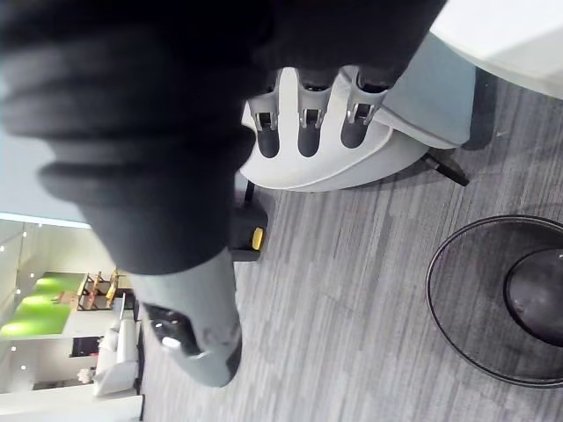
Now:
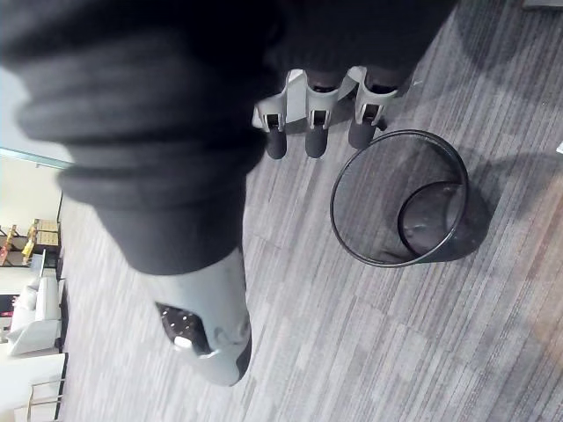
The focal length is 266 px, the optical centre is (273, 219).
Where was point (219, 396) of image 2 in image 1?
out of view
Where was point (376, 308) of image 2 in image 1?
[487, 398]
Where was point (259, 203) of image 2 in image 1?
[324, 259]
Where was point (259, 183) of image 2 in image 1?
[321, 238]
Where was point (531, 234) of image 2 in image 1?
out of view
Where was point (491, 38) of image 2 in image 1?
out of view
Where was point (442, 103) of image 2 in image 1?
[539, 155]
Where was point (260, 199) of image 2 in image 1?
[324, 255]
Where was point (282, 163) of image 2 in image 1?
[345, 218]
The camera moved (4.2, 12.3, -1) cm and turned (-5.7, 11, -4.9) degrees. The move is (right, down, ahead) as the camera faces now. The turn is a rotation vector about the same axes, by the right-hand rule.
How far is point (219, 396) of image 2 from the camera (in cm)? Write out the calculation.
Same point in image 1: out of view, so can't triangulate
Estimated depth ≈ 107.3 cm
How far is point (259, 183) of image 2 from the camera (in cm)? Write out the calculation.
Same point in image 1: (321, 238)
Lens distortion: small
Corrected for the turn = (321, 238) rotated by (5.7, -11, 4.9) degrees = (269, 213)
Shift in y = 213 - 183 = 30 px
Pixels from centre = 213 - 219 = -6 px
Depth = (focal length × move down - pixels from centre × move ahead) / shift = (266 × 12.3 - (-6) × (-1)) / 30 = (3271.8 - 6) / 30 = 3265.8 / 30 = 108.9 cm
